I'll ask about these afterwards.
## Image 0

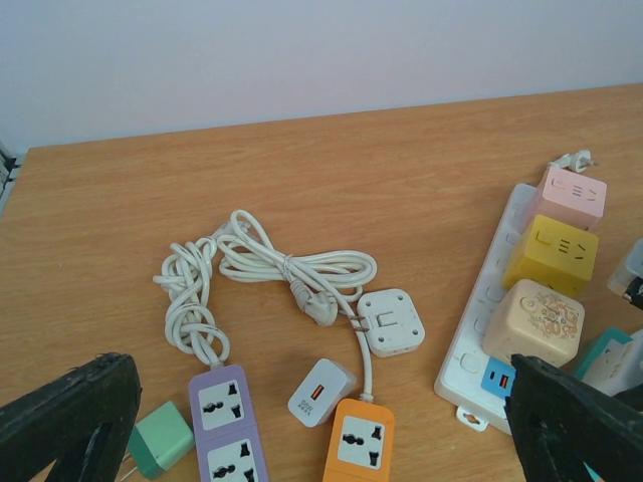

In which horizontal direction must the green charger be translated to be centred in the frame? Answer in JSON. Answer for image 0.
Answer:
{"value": "right"}
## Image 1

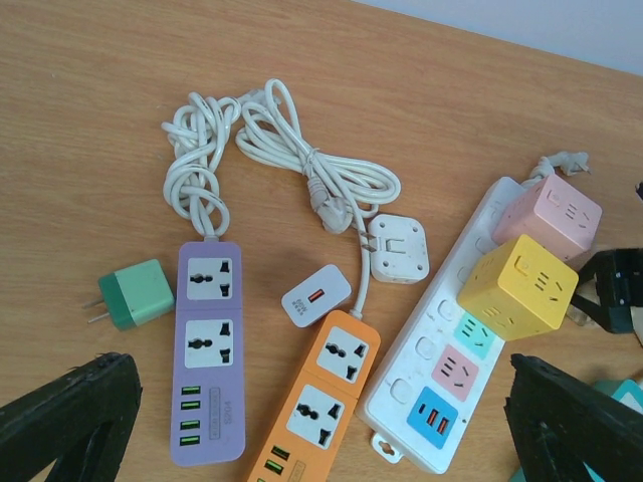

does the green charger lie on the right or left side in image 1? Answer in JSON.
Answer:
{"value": "left"}
